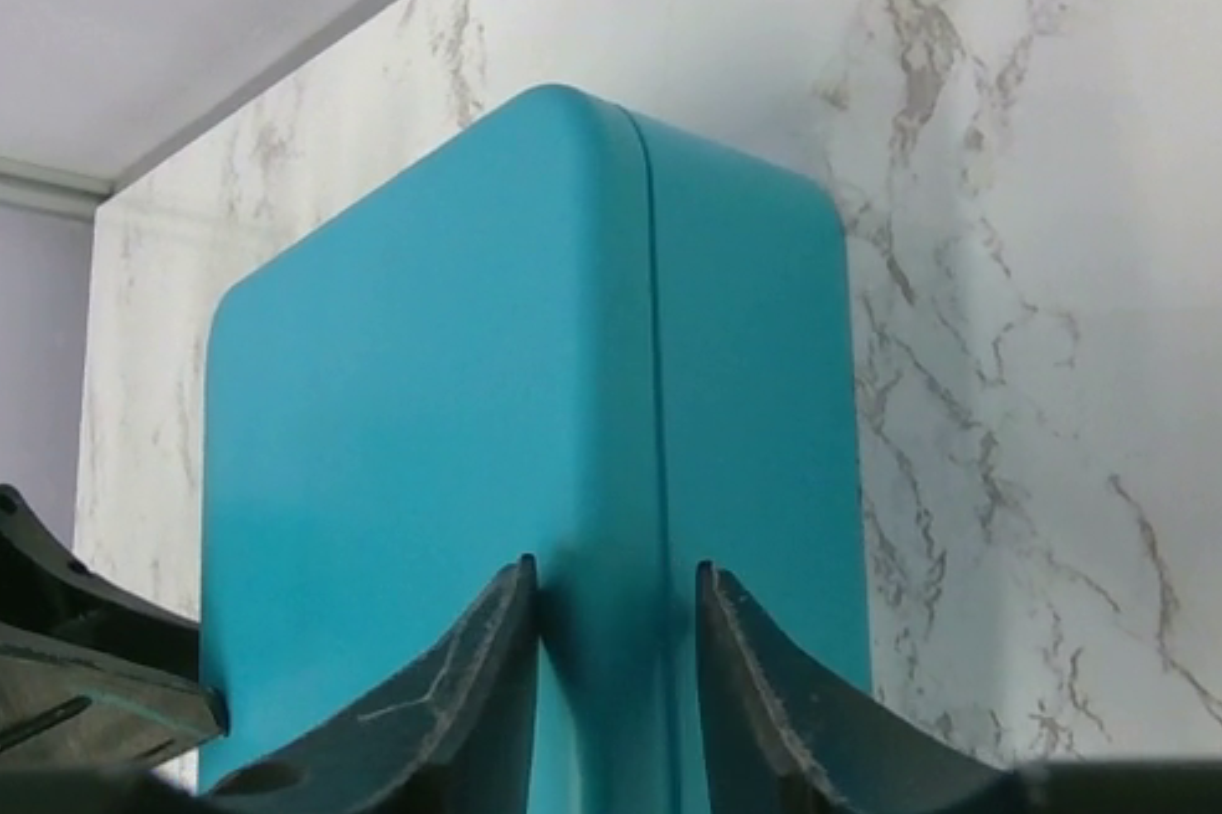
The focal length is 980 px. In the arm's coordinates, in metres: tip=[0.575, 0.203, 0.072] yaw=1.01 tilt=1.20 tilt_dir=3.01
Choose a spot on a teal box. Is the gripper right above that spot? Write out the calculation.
Teal box: at (562, 351)
Going straight down, the gripper lands at: (630, 589)
Error right in the image ≈ -0.008 m
Error up in the image ≈ 0.039 m
Image right, in the arm's axes = (cos(yaw), sin(yaw)) = (cos(1.01), sin(1.01)) = (0.532, 0.847)
Image up, in the arm's axes = (-sin(yaw), cos(yaw)) = (-0.847, 0.532)
Move = error right × image right + error up × image up = -0.008 × (0.532, 0.847) + 0.039 × (-0.847, 0.532) = (-0.037, 0.014) m
Target = tip + move = (0.575, 0.203) + (-0.037, 0.014) = (0.538, 0.217) m
Distance to move = √((-0.037)² + 0.014²) = 0.040 m
Lined up (within 0.02 m)? 0.040 ≥ 0.02, so no
